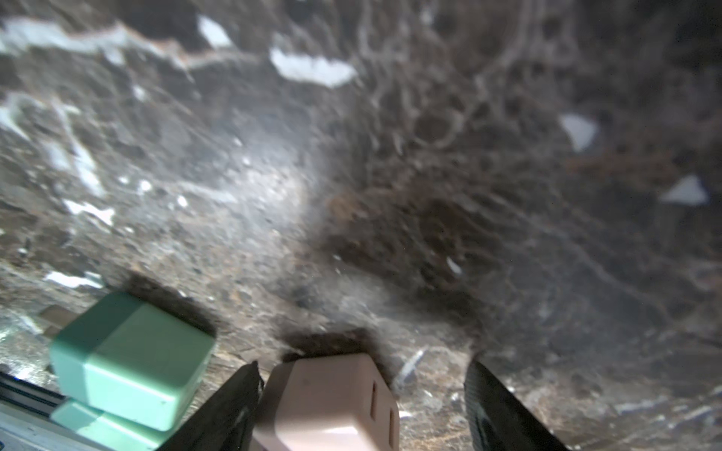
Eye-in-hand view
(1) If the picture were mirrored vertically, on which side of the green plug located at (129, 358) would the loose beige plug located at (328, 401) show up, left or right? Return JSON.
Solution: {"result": "right"}
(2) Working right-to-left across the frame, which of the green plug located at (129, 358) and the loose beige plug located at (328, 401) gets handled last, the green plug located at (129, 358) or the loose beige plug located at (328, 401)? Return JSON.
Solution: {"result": "the green plug"}
